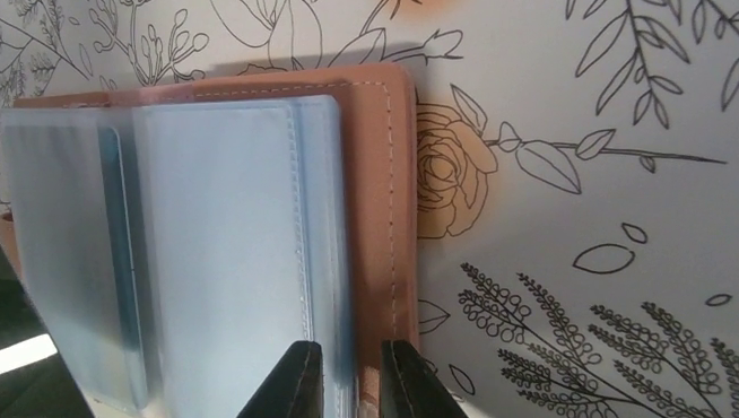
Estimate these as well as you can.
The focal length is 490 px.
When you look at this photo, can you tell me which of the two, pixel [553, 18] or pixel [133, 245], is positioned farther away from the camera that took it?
pixel [133, 245]
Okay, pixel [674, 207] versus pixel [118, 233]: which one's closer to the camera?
pixel [674, 207]
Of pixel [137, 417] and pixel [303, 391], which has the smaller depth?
pixel [303, 391]
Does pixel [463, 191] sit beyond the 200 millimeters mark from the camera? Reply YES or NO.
NO
